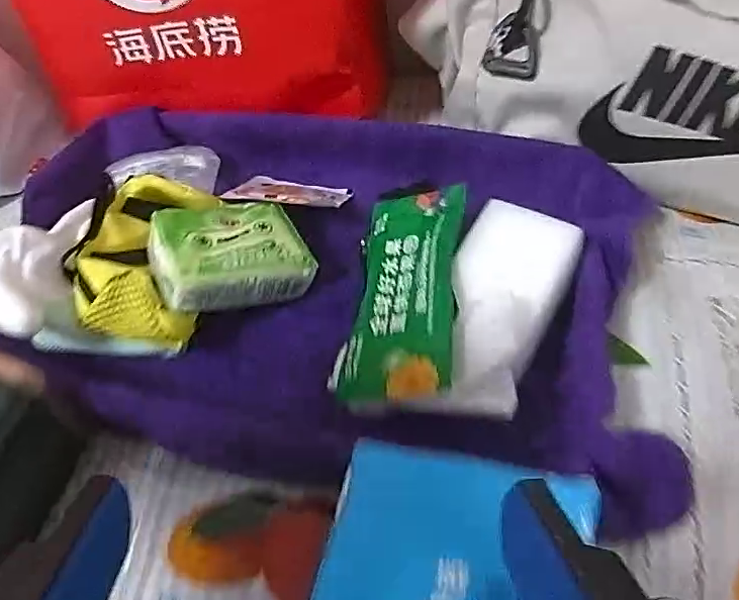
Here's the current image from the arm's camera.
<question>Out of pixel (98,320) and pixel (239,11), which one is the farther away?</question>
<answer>pixel (239,11)</answer>
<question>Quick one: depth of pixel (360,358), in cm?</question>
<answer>~27.0 centimetres</answer>
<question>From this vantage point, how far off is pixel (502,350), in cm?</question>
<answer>~24.8 centimetres</answer>
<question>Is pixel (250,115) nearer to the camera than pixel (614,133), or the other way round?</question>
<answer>pixel (614,133)</answer>
